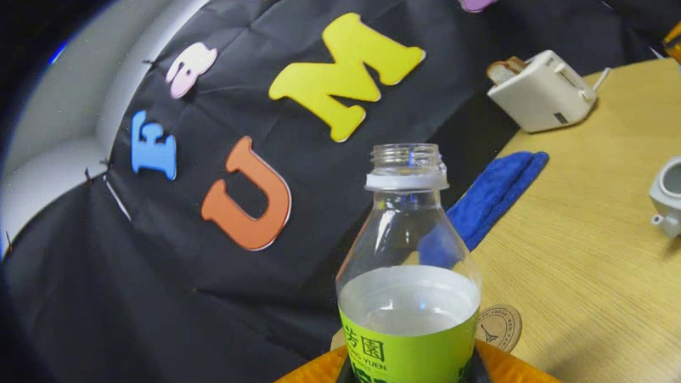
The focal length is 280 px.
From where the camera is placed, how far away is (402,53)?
2.003ft

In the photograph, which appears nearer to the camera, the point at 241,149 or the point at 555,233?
the point at 555,233

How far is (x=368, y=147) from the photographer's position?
0.654 metres

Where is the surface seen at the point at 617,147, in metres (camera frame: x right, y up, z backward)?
(0.364, 0.096, -0.222)

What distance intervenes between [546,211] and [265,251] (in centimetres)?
68.0

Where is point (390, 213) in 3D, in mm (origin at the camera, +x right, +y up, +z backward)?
(17, -9, -92)

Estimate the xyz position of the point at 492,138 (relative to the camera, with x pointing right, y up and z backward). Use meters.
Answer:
(0.374, 0.167, -0.601)

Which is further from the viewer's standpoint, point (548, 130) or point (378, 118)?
point (378, 118)

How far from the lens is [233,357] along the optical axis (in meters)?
0.633

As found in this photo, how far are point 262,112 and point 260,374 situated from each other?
2.779 feet

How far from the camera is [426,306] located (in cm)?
7.8

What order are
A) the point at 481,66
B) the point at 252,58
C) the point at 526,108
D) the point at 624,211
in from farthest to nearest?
1. the point at 252,58
2. the point at 481,66
3. the point at 526,108
4. the point at 624,211

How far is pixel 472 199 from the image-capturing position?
50.1cm

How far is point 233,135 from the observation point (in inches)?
29.19

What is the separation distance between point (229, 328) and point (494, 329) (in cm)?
79.9

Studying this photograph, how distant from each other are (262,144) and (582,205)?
717 millimetres

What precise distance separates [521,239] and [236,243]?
0.726m

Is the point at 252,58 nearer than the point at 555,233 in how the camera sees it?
No

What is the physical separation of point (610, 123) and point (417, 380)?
50.8cm

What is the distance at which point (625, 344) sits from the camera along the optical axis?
76 mm

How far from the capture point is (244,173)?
73.7 cm

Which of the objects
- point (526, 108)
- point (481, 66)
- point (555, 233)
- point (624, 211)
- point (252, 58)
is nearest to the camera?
point (624, 211)

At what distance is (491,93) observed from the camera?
19.65 inches
